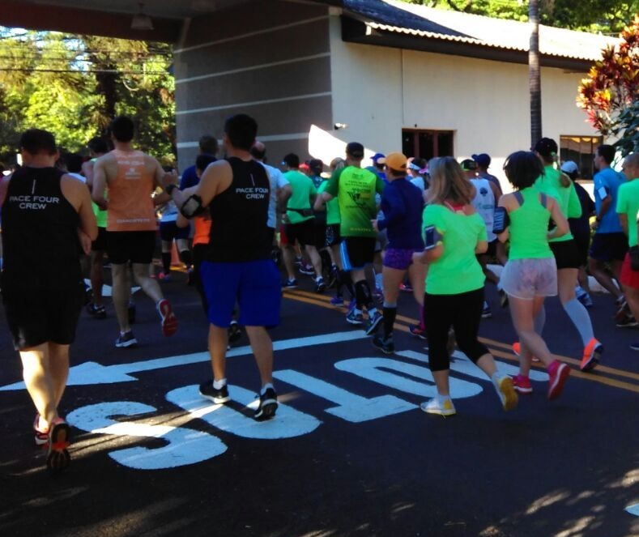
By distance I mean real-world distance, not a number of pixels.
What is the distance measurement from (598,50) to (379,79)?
8.79m

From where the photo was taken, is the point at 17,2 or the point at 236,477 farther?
the point at 17,2

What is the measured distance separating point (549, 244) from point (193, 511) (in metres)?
4.05

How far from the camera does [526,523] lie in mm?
4062

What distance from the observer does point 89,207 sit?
5.09m

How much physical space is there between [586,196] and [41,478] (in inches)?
261

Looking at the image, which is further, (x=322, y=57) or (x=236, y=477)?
(x=322, y=57)

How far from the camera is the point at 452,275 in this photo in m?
5.57

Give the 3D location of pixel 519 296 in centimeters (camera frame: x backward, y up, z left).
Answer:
(-614, -19, -141)

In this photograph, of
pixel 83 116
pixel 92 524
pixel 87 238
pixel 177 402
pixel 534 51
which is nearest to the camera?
pixel 92 524

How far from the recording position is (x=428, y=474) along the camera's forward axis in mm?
4703

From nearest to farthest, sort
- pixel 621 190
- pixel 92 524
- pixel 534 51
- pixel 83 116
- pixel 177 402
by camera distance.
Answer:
pixel 92 524 → pixel 177 402 → pixel 621 190 → pixel 534 51 → pixel 83 116

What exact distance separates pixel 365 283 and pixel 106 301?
381 cm

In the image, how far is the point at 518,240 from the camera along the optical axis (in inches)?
242

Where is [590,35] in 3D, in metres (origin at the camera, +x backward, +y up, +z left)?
(-27.19, 7.30, -8.47)

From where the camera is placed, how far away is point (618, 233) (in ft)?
30.1

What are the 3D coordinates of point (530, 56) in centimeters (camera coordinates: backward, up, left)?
(-1633, 399, -396)

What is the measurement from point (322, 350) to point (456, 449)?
2.83m

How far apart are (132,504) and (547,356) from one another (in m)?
3.04

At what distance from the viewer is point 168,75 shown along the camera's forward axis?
3547 cm

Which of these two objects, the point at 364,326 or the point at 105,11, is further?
the point at 105,11

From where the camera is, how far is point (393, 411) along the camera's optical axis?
5.88 m

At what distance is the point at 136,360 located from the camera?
24.5 ft
